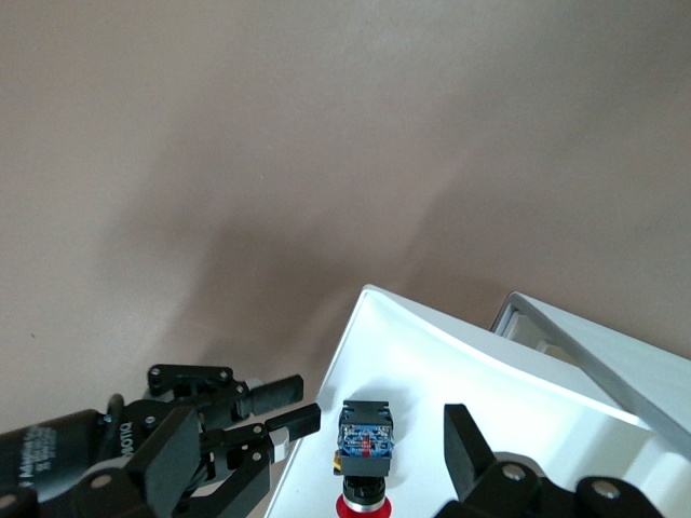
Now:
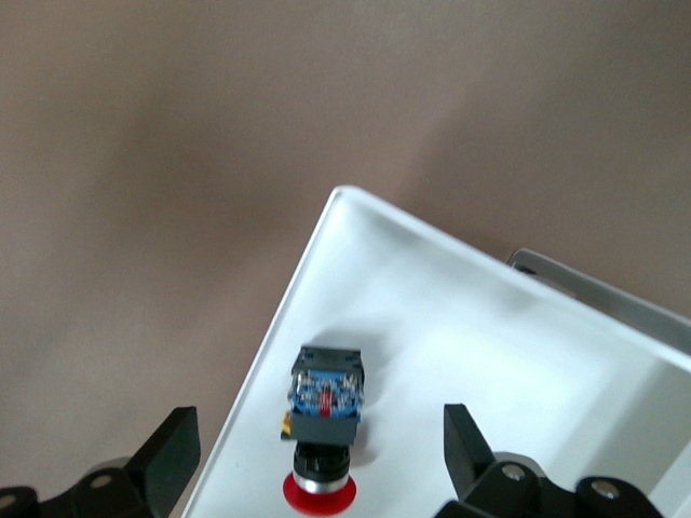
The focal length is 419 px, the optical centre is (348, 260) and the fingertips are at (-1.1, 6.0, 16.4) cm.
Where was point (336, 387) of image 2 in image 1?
[373, 435]
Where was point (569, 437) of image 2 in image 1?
[553, 458]
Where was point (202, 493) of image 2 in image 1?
[271, 514]
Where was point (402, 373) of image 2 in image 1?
[421, 417]
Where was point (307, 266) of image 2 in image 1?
[345, 344]
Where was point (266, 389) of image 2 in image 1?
[318, 433]
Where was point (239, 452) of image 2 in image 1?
[299, 482]
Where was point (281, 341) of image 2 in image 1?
[328, 398]
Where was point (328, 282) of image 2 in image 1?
[361, 353]
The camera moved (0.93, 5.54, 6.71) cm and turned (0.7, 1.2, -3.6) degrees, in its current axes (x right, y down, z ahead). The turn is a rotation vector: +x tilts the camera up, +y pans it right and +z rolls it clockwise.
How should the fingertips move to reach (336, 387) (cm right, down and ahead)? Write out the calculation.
Match in image 1: (373, 435)
Lens distortion: small
Corrected for the turn = (373, 435) rotated by (-0.7, -1.2, 3.6) degrees = (353, 442)
Disparity in y = 442 - 387 = 55 px
Pixels from centre = 442 - 260 = 182 px
Depth = (focal length * move down - pixels from centre * move ahead) / disparity = (419 * 5.54 - 182 * 6.71) / 55 = (2321.26 - 1221.22) / 55 = 1100.04 / 55 = 20.0 cm
Right of the camera = (x - centre x) * depth / focal length = (336 - 348) * 20.0 / 419 = -0.6 cm
Down from the camera = (y - centre y) * depth / focal length = (387 - 260) * 20.0 / 419 = 6.1 cm
Offset = (right, down, depth) - fingertips = (-0.6, 6.1, 20.0) - (-1.1, 6.0, 16.4) = (0.5, 0.1, 3.6) cm
Between the fingers? no
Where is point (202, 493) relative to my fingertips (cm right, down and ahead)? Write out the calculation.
Match in image 1: (271, 514)
Lens distortion: small
Corrected for the turn = (271, 514) rotated by (-0.7, -1.2, 3.6) degrees = (245, 517)
Disparity in x = 245 - 202 = 43 px
Pixels from centre = 245 - 348 = -103 px
Depth = (focal length * move right - pixels from centre * move ahead) / disparity = (419 * 0.93 - (-103) * 6.71) / 43 = (389.67 - (-691.13)) / 43 = 1080.8 / 43 = 25.1 cm
Right of the camera ≈ -8.8 cm
Down from the camera ≈ 14.1 cm
Offset = (right, down, depth) - fingertips = (-8.8, 14.1, 25.1) - (-1.1, 6.0, 16.4) = (-7.7, 8.1, 8.7) cm
Between the fingers? no
